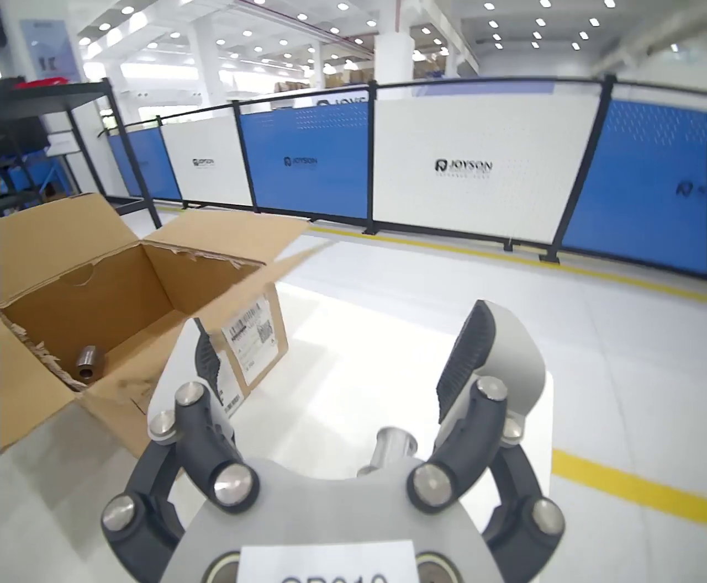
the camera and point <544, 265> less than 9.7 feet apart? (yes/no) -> yes
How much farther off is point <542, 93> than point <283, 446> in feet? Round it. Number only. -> 4
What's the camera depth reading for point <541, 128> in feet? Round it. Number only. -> 6
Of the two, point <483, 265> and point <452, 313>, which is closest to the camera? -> point <452, 313>
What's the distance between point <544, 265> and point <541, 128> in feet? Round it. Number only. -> 3
